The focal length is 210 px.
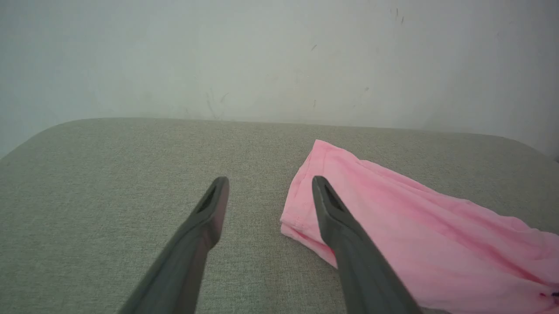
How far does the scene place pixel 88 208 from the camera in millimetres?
228

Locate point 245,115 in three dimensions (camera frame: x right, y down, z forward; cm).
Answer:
(-9.0, -13.7, 56.9)

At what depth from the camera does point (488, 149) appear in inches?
16.41

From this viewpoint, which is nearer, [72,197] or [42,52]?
[72,197]

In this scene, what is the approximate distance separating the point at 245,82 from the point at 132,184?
35.4 centimetres

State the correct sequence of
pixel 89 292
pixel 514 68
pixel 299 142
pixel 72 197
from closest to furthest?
pixel 89 292 < pixel 72 197 < pixel 299 142 < pixel 514 68

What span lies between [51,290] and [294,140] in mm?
333

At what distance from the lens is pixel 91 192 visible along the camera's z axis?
0.800 feet

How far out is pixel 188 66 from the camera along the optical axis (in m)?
0.481

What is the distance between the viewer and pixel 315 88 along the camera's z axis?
532 mm

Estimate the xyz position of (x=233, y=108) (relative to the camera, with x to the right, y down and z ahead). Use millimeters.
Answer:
(-117, -151, 554)

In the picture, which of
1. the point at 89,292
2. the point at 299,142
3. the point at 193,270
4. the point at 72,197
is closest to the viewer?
the point at 193,270

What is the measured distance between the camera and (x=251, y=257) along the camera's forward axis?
19.8cm

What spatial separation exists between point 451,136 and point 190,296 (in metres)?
0.568

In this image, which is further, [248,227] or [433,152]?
[433,152]

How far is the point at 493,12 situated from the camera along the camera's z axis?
43.6cm

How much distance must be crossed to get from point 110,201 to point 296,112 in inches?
17.67

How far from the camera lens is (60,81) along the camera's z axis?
1.577ft

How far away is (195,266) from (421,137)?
0.490 m

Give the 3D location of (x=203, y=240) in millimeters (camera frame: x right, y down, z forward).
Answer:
(-26, 25, 73)

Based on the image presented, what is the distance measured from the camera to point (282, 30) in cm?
44.5

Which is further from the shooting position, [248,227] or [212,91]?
[212,91]

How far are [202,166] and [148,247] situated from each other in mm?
121
